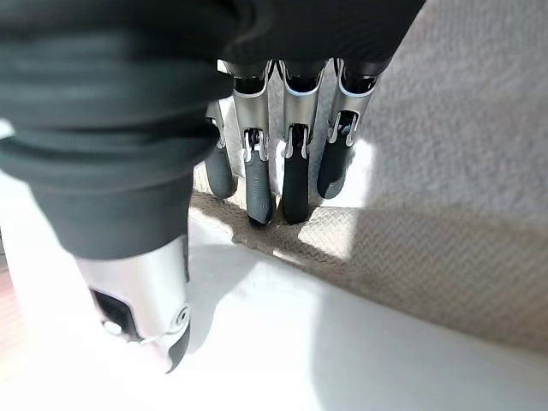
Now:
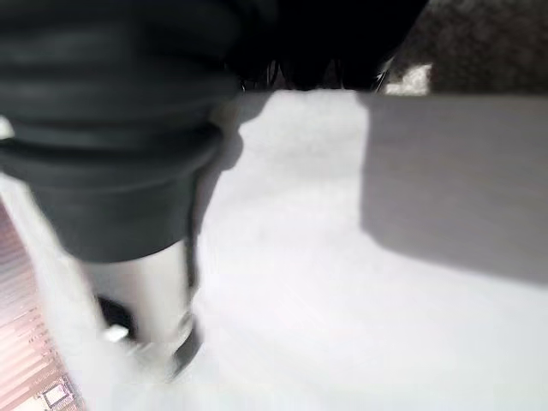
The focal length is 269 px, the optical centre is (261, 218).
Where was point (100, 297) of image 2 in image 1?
on the gripper
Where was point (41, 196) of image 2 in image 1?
on the gripper
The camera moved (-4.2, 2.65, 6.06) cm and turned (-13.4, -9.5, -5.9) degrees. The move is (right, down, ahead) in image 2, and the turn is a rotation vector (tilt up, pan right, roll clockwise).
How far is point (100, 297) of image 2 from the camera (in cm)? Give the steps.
Match in image 1: it moves with the camera, so can't triangulate
Depth by eye ≈ 9.3 cm
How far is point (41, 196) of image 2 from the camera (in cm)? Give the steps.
Match in image 1: it moves with the camera, so can't triangulate
Depth by eye ≈ 6.8 cm
